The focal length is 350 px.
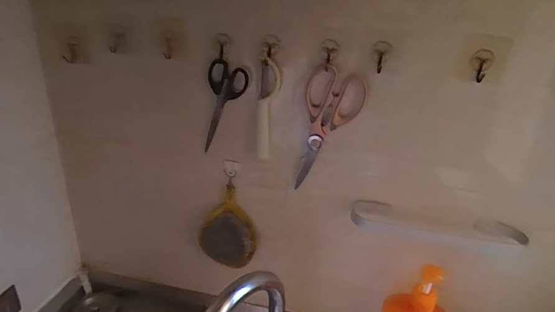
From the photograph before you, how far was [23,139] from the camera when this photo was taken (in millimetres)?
520

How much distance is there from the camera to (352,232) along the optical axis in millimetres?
595

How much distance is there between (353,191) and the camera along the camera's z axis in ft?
1.876

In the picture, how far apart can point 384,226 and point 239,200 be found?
0.248 m

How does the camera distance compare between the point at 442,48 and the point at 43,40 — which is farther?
the point at 43,40

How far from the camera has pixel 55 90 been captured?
64.6 centimetres

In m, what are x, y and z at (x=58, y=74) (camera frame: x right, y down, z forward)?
(-0.392, -0.145, 0.620)

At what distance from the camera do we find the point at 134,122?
61.8 centimetres

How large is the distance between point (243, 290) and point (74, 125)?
47.7 cm

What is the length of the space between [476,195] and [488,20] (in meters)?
0.393

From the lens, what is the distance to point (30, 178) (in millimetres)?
566

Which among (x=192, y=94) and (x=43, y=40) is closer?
(x=192, y=94)

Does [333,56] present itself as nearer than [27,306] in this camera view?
Yes

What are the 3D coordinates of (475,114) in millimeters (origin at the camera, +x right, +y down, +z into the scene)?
(293, -61, 512)

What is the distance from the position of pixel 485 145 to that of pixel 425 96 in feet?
0.429

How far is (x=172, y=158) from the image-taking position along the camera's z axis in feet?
2.158

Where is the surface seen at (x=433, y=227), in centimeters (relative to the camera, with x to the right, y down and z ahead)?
(25.8, 11.8, 57.3)

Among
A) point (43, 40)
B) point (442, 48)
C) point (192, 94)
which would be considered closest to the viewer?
point (442, 48)

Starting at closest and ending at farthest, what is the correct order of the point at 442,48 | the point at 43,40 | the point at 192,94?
the point at 442,48
the point at 192,94
the point at 43,40

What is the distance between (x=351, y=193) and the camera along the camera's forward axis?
573mm

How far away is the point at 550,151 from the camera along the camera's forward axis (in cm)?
51.7

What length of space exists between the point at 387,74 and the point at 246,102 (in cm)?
20.9

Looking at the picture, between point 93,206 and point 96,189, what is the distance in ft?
0.162
